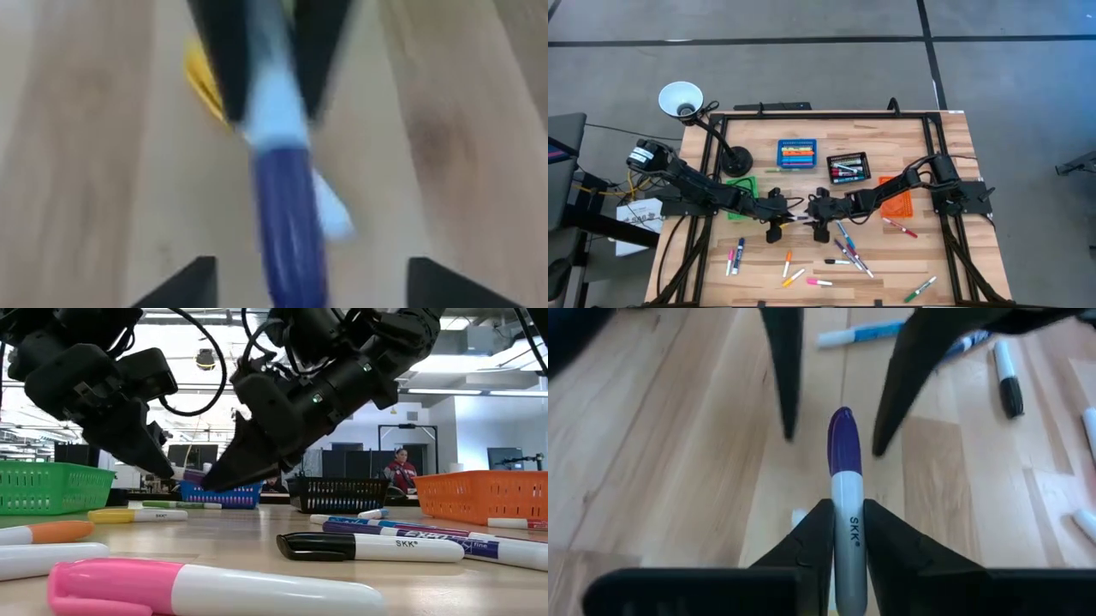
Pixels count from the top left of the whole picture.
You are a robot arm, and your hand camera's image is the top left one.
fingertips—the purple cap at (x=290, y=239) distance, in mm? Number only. 18
